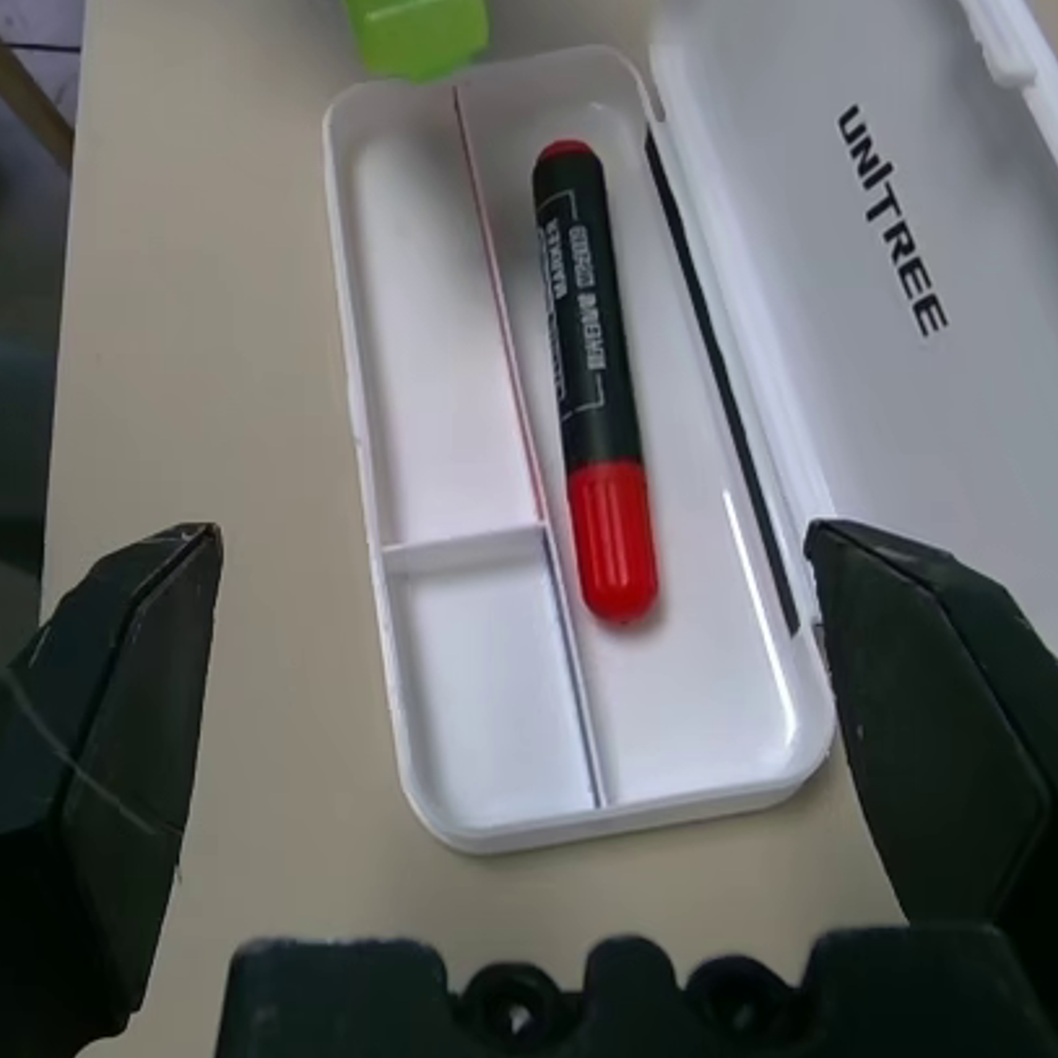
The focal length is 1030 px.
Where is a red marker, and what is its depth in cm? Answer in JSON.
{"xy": [570, 191], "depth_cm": 25.4}
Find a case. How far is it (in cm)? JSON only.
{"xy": [911, 321], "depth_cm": 19.0}
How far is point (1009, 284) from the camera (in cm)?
16.7
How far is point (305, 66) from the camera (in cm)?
29.9
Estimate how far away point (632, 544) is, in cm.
21.8
